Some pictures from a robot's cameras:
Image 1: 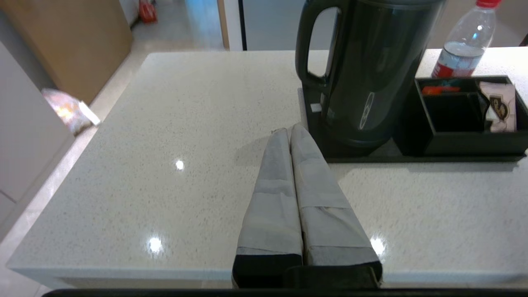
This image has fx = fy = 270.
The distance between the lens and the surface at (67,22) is 1802 mm.
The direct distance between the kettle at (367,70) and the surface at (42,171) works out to 1834 mm.
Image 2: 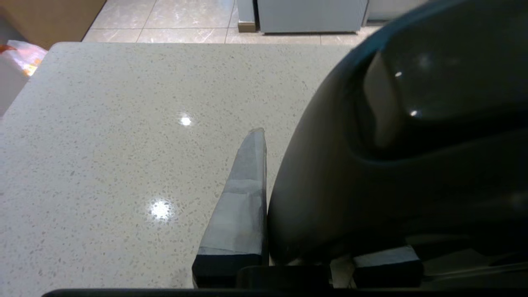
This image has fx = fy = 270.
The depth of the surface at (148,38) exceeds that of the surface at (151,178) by 1494 mm.
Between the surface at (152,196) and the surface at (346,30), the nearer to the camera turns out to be the surface at (152,196).
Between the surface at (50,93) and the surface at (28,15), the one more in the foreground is the surface at (50,93).
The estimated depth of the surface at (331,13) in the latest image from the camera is 1461 mm.
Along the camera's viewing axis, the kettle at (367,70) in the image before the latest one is 386 mm out.
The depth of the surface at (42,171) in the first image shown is 1521 mm.
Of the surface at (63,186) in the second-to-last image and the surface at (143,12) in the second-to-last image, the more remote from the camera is the surface at (143,12) in the second-to-last image.
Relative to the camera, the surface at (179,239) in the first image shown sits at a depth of 380 mm.
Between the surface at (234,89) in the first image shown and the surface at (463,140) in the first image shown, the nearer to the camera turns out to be the surface at (463,140) in the first image shown.
